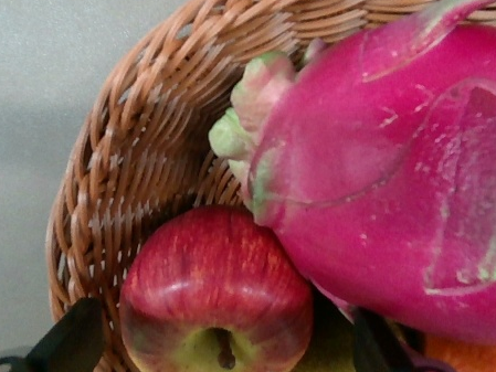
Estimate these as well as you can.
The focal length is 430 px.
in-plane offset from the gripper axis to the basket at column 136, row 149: left by 3.5 cm / up by 6.8 cm
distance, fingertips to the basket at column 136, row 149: 7.7 cm
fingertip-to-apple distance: 2.8 cm
